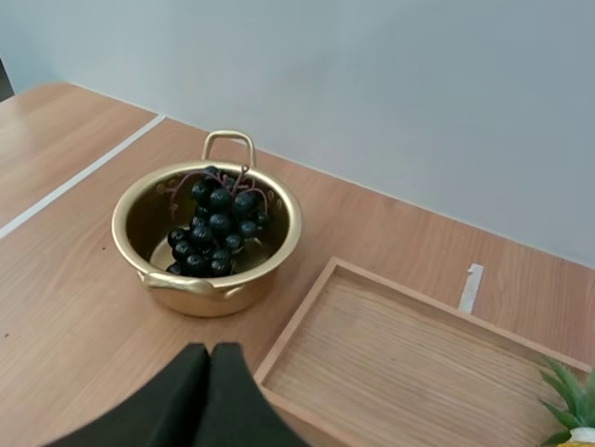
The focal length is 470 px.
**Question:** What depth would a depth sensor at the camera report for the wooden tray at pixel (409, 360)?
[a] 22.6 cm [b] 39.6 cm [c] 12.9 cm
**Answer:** b

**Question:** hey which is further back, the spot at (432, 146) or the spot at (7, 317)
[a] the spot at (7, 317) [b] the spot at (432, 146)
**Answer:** b

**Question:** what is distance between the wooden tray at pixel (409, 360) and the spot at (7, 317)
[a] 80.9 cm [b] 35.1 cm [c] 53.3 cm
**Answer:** b

